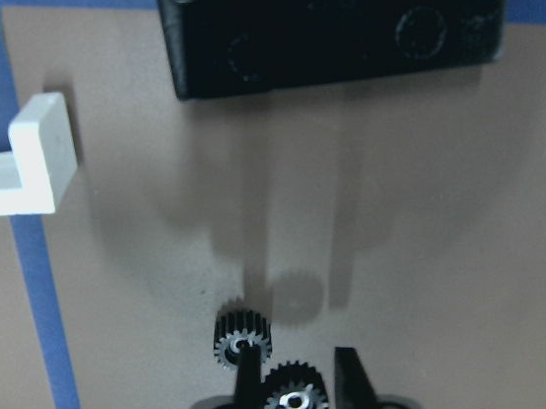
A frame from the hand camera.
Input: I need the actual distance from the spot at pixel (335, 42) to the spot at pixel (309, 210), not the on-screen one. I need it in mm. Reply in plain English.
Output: The spot at pixel (335, 42) and the spot at pixel (309, 210) are 56mm apart.
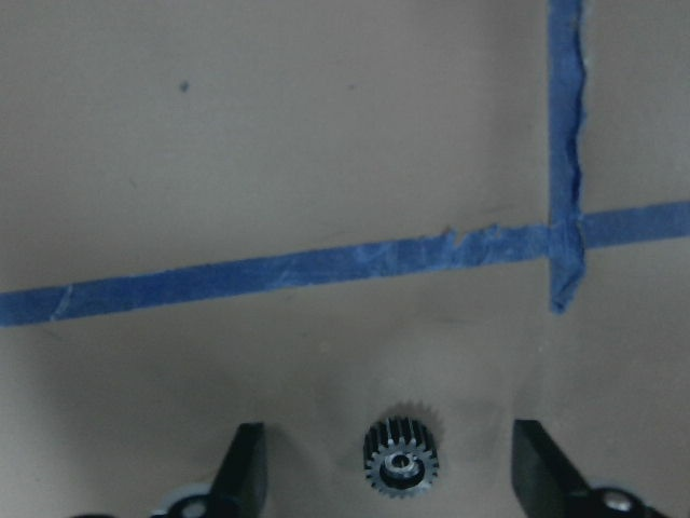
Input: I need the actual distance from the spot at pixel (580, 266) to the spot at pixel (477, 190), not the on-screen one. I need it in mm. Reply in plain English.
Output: The spot at pixel (580, 266) and the spot at pixel (477, 190) are 37mm apart.
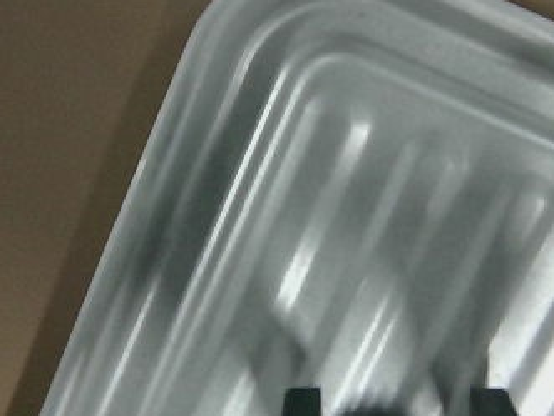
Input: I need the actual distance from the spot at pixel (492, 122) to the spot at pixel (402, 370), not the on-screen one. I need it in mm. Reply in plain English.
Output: The spot at pixel (492, 122) and the spot at pixel (402, 370) are 53mm apart.
